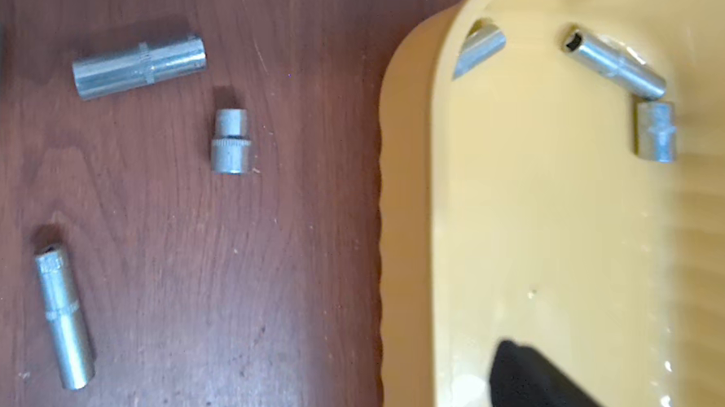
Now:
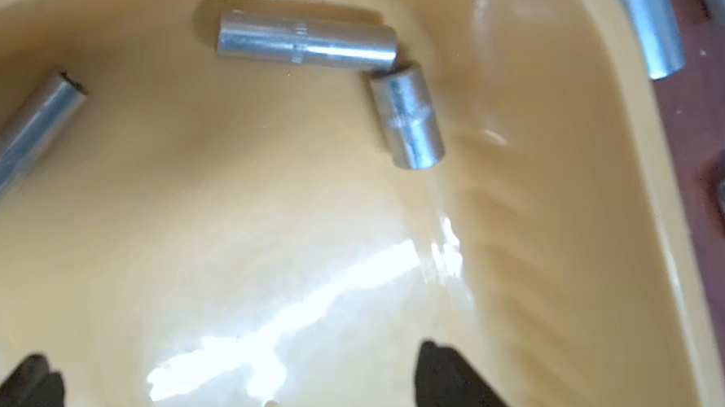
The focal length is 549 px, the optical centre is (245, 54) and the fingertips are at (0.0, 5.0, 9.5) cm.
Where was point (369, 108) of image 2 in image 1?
[631, 119]
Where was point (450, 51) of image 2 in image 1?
[695, 100]
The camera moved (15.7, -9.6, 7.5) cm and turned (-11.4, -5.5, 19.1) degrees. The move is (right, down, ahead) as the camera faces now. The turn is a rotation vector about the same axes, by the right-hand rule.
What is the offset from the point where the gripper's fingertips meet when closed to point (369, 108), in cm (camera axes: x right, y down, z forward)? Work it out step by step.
Same point in image 1: (631, 119)
Lens distortion: small
Without the rotation = (631, 119) rotated by (11.4, 5.5, -19.1) degrees = (705, -140)
Disparity in x = 705 - 369 = 336 px
Pixels from centre = 705 - 245 = 460 px
Depth = (focal length * move right - pixels from centre * move ahead) / disparity = (549 * 15.7 - 460 * 7.5) / 336 = (8619.3 - 3450) / 336 = 5169.3 / 336 = 15.4 cm
Right of the camera = (x - centre x) * depth / focal length = (369 - 245) * 15.4 / 549 = 3.5 cm
Down from the camera = (y - centre y) * depth / focal length = (108 - 54) * 15.4 / 549 = 1.5 cm
Offset = (right, down, depth) - fingertips = (3.5, 1.5, 15.4) - (0.0, 5.0, 9.5) = (3.5, -3.5, 5.9) cm
Is that point where the fingertips would close? no
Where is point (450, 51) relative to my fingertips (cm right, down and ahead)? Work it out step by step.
Same point in image 1: (695, 100)
Lens distortion: small
Without the rotation = (695, 100) rotated by (11.4, 5.5, -19.1) degrees = (777, -187)
Disparity in x = 777 - 450 = 327 px
Pixels from centre = 777 - 245 = 532 px
Depth = (focal length * move right - pixels from centre * move ahead) / disparity = (549 * 15.7 - 532 * 7.5) / 327 = (8619.3 - 3990) / 327 = 4629.3 / 327 = 14.2 cm
Right of the camera = (x - centre x) * depth / focal length = (450 - 245) * 14.2 / 549 = 5.3 cm
Down from the camera = (y - centre y) * depth / focal length = (51 - 54) * 14.2 / 549 = -0.1 cm
Offset = (right, down, depth) - fingertips = (5.3, -0.1, 14.2) - (0.0, 5.0, 9.5) = (5.3, -5.1, 4.7) cm
Is that point where the fingertips would close? no
